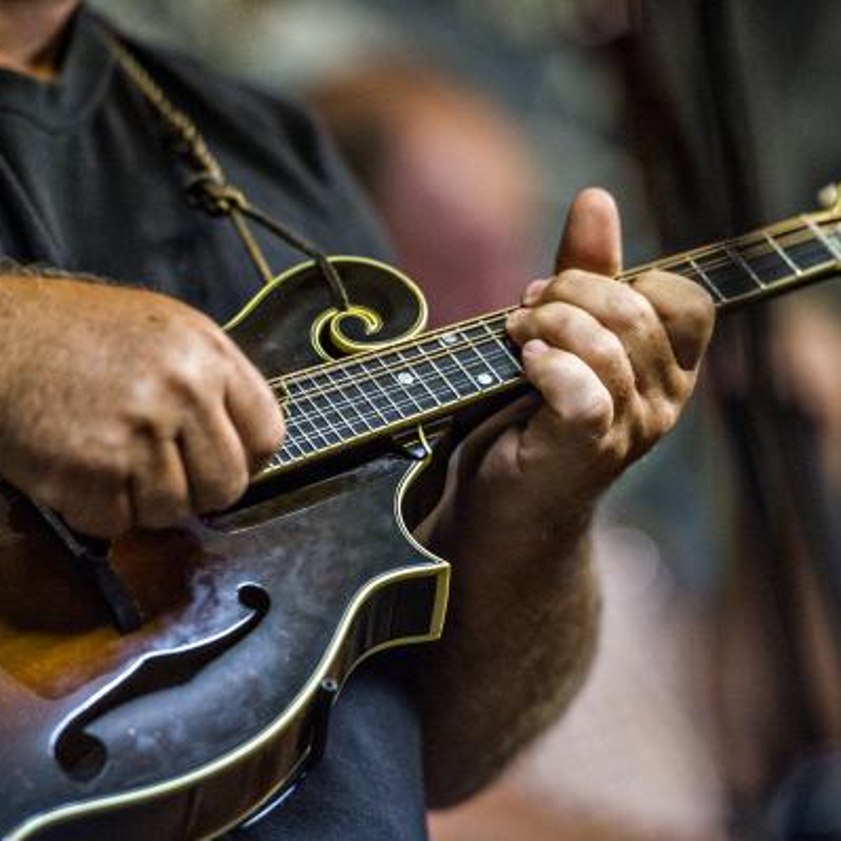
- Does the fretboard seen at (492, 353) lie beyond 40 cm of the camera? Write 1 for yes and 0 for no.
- 1
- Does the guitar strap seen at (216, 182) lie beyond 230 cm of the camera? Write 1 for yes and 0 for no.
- 0
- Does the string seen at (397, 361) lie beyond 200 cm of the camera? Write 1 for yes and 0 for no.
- 0
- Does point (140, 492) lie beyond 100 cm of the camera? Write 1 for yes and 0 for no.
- 0
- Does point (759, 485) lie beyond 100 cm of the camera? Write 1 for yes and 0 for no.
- 0
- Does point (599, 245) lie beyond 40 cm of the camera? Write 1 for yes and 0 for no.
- 1
